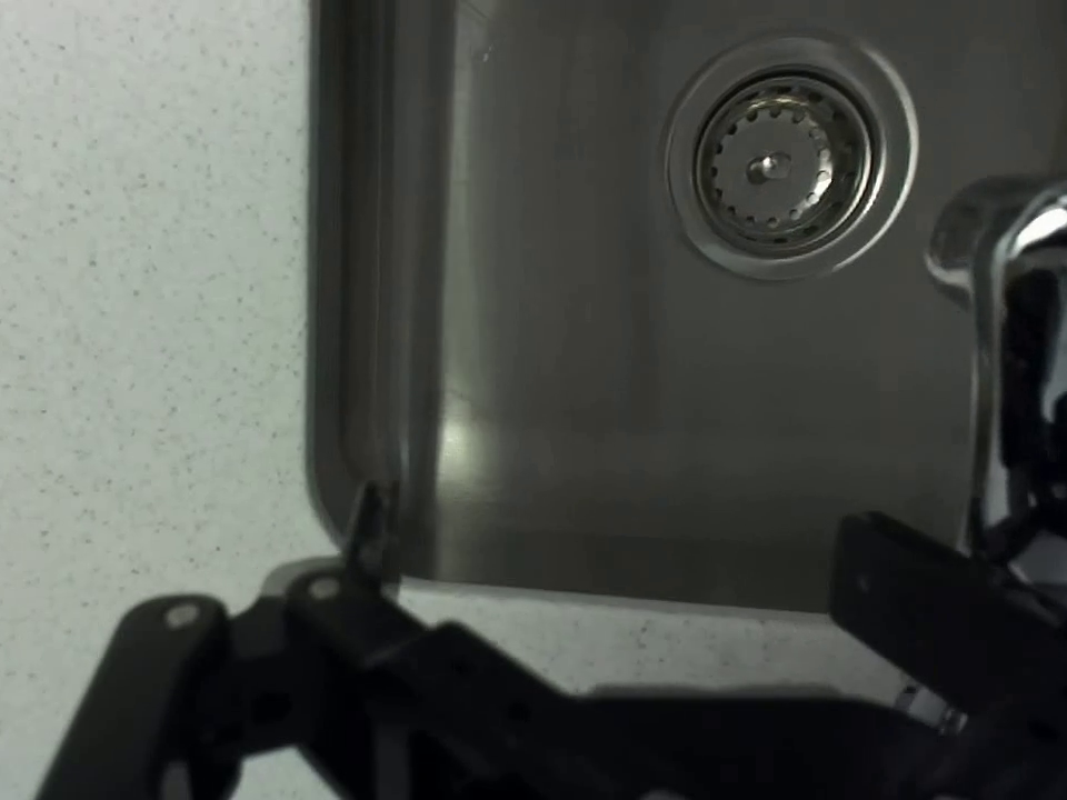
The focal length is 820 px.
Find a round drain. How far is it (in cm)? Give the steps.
Pixel: (791, 131)
Opposite edges: (666, 158), (915, 158)
Span in pixels = 915 - 666 = 249 px
True span ≈ 11.7 cm
Distance = focal length * true span / span in pixels = 820 * 11.7 / 249 = 38.5 cm
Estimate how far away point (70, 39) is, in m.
0.253
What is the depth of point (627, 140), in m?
0.393
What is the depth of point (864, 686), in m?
0.275
